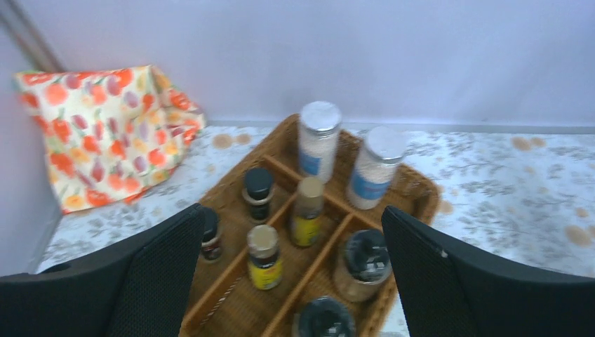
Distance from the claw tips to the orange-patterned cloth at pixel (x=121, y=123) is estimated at 43.6 centimeters.
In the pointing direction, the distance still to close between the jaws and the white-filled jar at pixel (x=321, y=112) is 25.2 centimeters.
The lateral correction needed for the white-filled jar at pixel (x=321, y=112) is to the right.
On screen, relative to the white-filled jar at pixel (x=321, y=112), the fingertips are lower.
